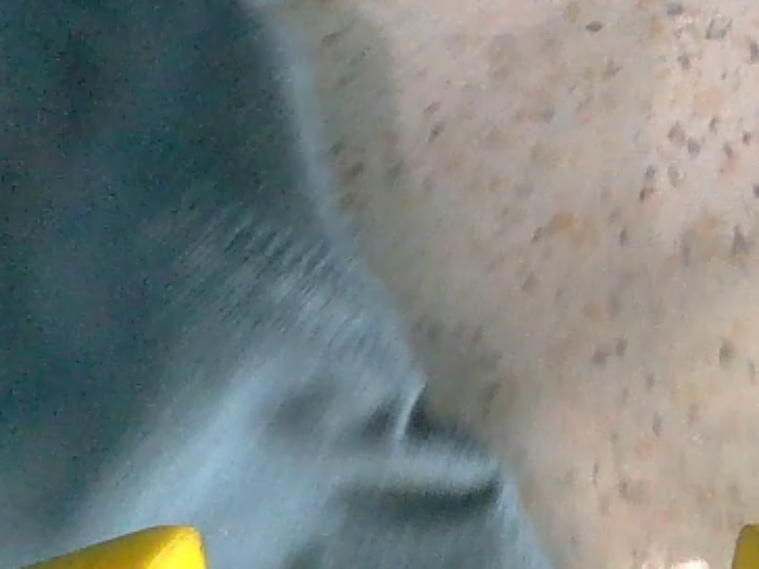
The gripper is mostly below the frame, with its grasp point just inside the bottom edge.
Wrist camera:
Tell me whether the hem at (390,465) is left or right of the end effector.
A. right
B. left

B. left

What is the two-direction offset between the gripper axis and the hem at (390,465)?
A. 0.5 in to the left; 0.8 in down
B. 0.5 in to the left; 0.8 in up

A. 0.5 in to the left; 0.8 in down

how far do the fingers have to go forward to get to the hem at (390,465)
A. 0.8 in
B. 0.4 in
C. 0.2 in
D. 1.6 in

D. 1.6 in

